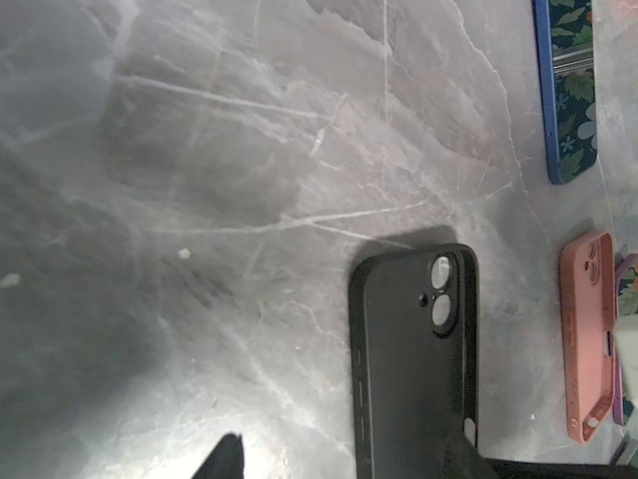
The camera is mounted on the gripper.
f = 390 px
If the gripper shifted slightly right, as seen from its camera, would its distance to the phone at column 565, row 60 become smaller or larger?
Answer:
smaller
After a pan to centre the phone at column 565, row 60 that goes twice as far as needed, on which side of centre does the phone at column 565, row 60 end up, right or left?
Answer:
left
